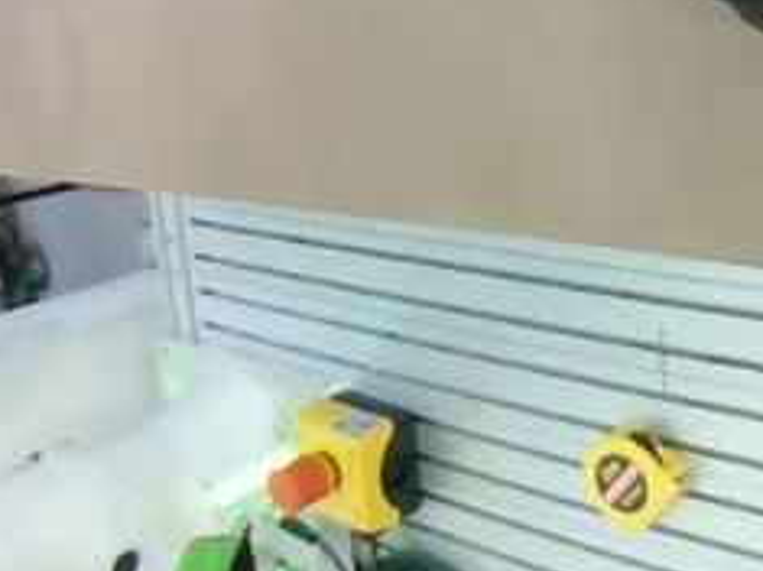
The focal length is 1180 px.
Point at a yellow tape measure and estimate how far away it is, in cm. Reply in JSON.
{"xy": [634, 475], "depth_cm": 70.0}
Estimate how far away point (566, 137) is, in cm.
52.1
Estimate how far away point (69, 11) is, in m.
0.755
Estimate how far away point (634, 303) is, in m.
0.695
